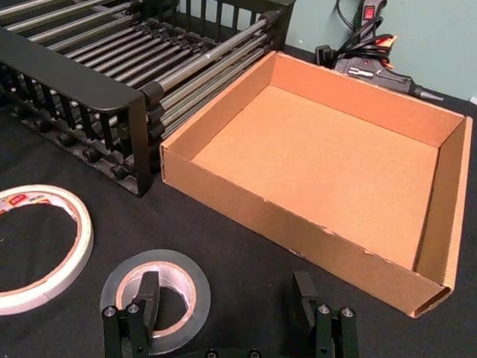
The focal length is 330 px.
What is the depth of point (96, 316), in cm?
19.4
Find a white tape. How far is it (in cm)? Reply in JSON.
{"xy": [21, 299], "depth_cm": 18.8}
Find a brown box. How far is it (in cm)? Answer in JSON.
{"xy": [342, 168], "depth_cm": 29.5}
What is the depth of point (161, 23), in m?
0.442
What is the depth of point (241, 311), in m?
0.202
